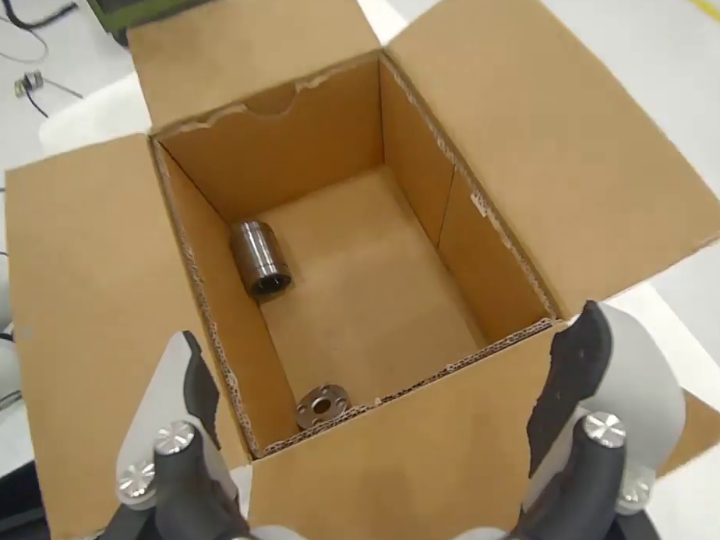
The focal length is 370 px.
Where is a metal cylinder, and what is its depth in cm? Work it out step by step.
Pixel: (261, 258)
Opposite edges: (243, 222), (274, 296)
Size in the image = sqrt((274 - 243)^2 + (296 - 222)^2) = 80 px
Physical size: about 8.8 cm
Distance = focal length * physical size / size in the image = 370 * 8.8 / 80 = 40.7 cm
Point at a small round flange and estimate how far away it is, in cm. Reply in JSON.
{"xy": [323, 403], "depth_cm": 38.5}
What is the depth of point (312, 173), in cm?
45.0
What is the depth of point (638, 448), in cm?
7.7
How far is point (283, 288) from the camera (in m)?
0.432
